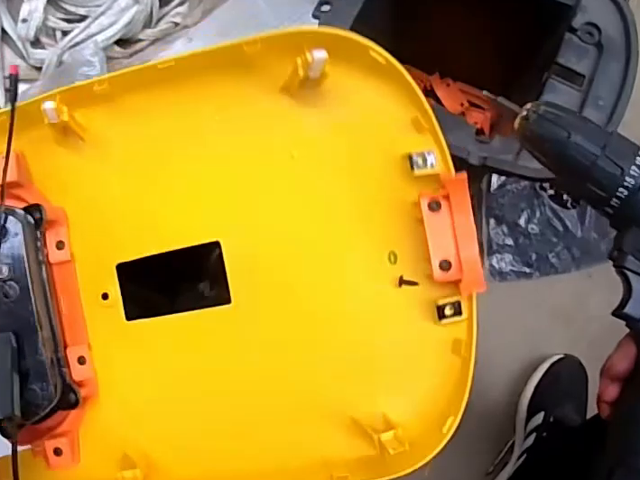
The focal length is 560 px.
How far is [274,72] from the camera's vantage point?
35.2 cm

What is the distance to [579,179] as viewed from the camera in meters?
0.27

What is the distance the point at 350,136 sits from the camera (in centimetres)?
36.5

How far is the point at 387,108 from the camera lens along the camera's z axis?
349mm

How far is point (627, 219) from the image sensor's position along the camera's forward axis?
0.865ft

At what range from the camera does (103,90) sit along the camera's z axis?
36.3 cm

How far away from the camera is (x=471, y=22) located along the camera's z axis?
2.299 ft

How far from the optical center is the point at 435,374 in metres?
0.35

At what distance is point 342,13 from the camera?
52.8cm
